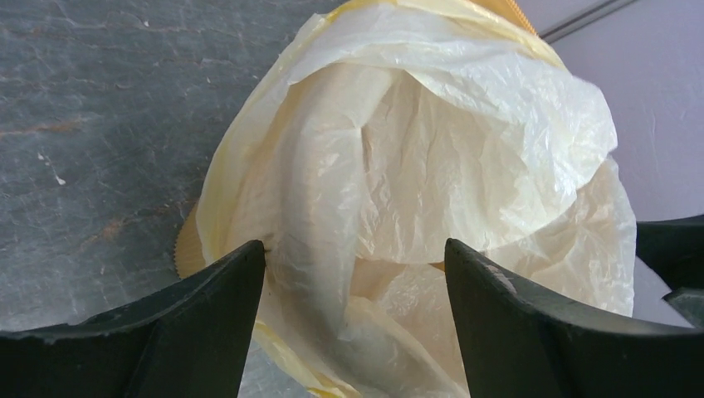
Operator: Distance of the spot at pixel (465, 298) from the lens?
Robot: 0.117 meters.
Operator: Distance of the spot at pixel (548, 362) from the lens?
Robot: 0.067 meters.
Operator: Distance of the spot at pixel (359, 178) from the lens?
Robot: 0.138 meters.
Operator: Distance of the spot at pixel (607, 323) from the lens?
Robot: 0.062 meters.
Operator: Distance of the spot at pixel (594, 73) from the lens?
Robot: 0.779 meters.
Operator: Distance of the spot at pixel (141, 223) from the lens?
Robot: 0.340 meters.
